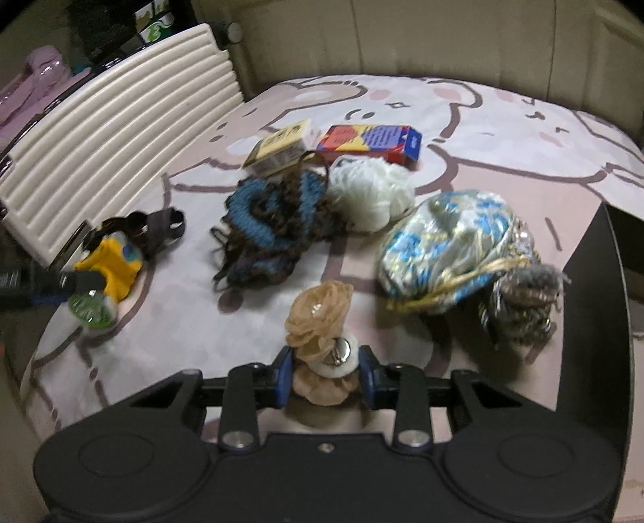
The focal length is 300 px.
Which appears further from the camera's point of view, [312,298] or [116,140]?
[116,140]

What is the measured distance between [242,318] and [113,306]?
12.5 centimetres

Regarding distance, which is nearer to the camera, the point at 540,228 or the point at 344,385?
the point at 344,385

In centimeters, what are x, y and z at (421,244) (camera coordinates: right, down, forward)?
(5.0, -2.1, 15.9)

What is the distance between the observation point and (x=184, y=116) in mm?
405

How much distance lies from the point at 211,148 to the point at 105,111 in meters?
0.179

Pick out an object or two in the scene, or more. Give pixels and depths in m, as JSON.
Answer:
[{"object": "cartoon-printed bedspread", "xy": [503, 132], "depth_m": 0.288}, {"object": "brocade drawstring pouch", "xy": [446, 245], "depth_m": 0.144}, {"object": "red-and-blue box", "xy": [370, 141], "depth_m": 0.270}, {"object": "yellow box", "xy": [281, 145], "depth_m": 0.263}, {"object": "beige fabric-flower hair clip", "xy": [319, 322], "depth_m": 0.127}]

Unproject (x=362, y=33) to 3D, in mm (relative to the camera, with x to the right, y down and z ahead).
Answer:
(57, -446, 397)

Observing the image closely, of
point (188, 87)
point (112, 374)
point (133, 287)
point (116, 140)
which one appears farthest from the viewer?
point (188, 87)

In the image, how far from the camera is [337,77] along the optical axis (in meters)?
0.456

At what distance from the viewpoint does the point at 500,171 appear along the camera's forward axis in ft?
0.809

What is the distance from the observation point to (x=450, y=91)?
0.367 metres

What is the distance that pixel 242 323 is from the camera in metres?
0.198

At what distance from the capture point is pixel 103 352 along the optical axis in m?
0.206

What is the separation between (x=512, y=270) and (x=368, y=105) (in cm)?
34.7

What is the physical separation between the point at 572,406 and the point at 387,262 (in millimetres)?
128

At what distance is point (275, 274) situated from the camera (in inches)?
7.74

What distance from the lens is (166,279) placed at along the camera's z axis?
0.239m
